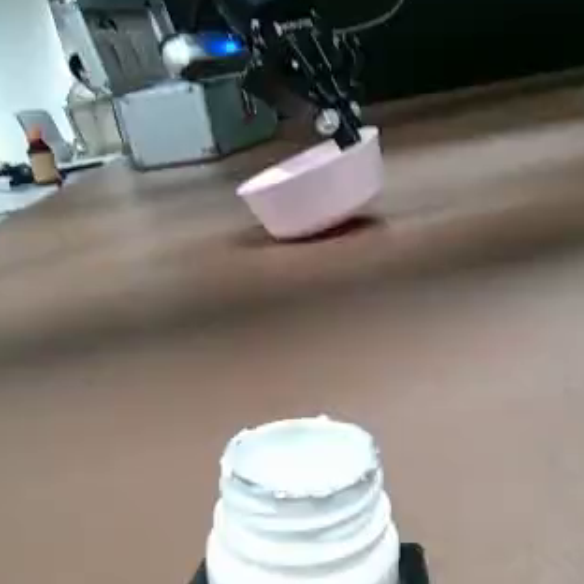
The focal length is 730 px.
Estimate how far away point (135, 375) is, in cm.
36.1
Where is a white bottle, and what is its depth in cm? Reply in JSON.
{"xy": [302, 540], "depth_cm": 11.3}
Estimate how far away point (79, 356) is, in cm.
40.0
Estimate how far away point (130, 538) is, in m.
0.23
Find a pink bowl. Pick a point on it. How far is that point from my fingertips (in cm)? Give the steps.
Where the fingertips would meet: pixel (318, 579), depth ≈ 15.6 cm
Pink bowl: pixel (319, 188), depth ≈ 52.8 cm
Ahead = object depth - fingertip depth = 52.8 - 15.6 = 37.2 cm
Right of the fingertips ≈ -1.9 cm
Down from the fingertips ≈ -16.4 cm
Distance = √(ahead² + right² + down²) = √(37.2² + (-1.9)² + (-16.4)²) = 40.7 cm
